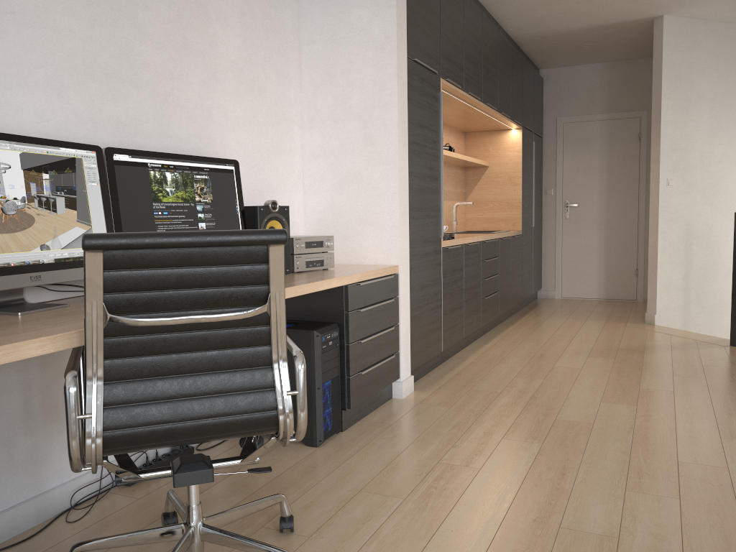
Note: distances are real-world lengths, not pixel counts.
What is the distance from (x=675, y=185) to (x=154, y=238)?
17.6ft

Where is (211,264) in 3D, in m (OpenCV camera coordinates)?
(-0.38, -0.03, 1.54)

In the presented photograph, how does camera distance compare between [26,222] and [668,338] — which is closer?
[26,222]

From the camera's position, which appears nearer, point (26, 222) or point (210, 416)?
point (210, 416)

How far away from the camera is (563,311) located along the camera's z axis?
662 cm

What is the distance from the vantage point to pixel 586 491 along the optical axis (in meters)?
2.33

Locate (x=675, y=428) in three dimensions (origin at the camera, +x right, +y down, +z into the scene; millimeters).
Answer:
(1449, 718, 2998)

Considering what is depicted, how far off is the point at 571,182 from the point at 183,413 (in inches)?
262

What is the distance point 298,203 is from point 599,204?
480 cm

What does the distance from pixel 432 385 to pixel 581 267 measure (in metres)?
4.29

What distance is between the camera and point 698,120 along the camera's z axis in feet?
18.8

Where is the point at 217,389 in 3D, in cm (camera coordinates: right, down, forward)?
(-39, 29, 164)

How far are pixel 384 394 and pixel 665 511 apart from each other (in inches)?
63.3

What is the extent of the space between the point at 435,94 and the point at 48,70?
94.6 inches

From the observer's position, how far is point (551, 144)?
7503 millimetres

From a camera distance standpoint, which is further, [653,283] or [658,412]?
[653,283]

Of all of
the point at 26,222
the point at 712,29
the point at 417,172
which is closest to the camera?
the point at 26,222

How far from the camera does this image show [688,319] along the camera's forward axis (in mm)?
5864

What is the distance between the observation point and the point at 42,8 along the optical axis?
2143 mm

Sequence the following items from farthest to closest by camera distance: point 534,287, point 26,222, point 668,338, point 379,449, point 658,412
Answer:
point 534,287 → point 668,338 → point 658,412 → point 379,449 → point 26,222

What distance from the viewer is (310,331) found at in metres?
2.79

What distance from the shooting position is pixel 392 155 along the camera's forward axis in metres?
3.46

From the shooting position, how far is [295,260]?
3092 mm
